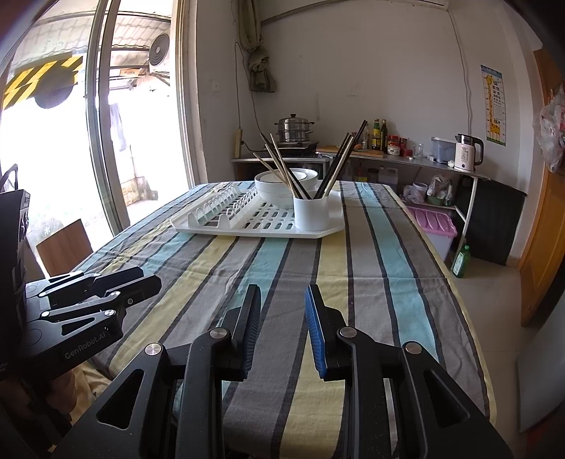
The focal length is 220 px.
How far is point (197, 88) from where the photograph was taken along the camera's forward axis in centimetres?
109.4

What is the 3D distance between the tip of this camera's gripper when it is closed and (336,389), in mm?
113

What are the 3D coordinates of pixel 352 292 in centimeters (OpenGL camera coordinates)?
(9.3, -7.2, -26.7)

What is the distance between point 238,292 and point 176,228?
0.804 feet

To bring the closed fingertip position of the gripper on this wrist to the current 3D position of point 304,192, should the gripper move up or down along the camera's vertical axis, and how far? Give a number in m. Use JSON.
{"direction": "up", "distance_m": 0.125}

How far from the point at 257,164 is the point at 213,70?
0.83 m

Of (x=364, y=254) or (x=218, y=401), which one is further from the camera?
(x=364, y=254)

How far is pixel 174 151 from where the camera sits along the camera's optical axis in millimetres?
1355

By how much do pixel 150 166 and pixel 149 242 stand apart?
299.5 cm

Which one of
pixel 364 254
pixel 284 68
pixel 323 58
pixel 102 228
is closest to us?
pixel 364 254

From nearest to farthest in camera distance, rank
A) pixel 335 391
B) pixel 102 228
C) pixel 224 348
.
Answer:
pixel 224 348, pixel 335 391, pixel 102 228

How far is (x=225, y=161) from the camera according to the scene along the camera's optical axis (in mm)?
1499

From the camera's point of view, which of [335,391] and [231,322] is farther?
[335,391]

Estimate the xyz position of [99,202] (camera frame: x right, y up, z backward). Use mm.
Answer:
(-978, 184, -854)

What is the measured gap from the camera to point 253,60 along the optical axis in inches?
54.83

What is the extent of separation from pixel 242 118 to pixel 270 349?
1731 mm

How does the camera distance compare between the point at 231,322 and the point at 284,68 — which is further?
the point at 284,68

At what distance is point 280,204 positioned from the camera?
50.7cm

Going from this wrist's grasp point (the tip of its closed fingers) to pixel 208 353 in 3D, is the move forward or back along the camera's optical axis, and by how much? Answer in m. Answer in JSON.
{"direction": "back", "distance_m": 0.065}

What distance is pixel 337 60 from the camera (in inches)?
51.25

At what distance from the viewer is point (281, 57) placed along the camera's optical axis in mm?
1424

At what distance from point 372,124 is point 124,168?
332.8 centimetres

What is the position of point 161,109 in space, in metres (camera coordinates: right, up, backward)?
(-1.582, 1.690, -2.198)

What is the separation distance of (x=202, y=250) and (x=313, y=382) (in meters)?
0.30

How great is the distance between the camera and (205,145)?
4.261ft

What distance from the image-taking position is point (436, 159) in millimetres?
1205

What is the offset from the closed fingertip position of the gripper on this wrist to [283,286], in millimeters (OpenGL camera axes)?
(3, -30, -157)
